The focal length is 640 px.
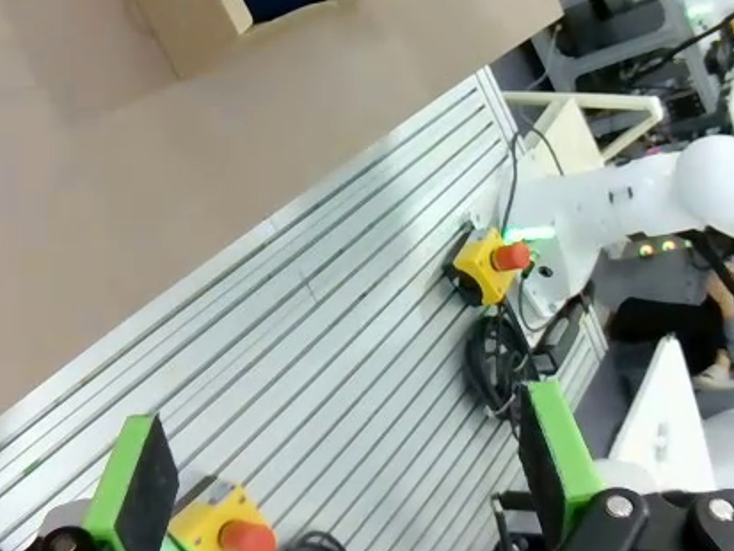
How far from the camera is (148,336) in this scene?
0.579 m

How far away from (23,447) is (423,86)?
0.529 m

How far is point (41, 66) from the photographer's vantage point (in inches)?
15.13

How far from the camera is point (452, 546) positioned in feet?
2.761

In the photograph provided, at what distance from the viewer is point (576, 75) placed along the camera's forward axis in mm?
2411

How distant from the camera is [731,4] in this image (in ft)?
6.309

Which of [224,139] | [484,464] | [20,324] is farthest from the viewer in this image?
[484,464]

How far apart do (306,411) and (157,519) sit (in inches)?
22.76

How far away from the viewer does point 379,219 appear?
0.796 meters

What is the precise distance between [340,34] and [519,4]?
38.3 cm

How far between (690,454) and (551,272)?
2.038ft

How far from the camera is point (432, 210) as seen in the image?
0.864m

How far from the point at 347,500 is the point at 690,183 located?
55.2cm

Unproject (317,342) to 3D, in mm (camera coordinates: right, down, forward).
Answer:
(-54, 74, 710)

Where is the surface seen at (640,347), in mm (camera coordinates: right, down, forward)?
(1175, 320, 2605)

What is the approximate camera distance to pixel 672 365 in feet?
3.906

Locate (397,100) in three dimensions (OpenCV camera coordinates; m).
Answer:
(0.031, -0.176, 0.634)

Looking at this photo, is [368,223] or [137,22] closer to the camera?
[137,22]

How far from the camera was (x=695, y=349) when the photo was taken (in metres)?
2.408

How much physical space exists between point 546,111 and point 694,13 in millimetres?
1220

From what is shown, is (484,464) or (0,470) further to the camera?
(484,464)

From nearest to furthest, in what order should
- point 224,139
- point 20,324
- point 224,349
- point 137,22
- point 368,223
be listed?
point 20,324 → point 137,22 → point 224,139 → point 224,349 → point 368,223

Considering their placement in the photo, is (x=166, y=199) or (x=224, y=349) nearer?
(x=166, y=199)
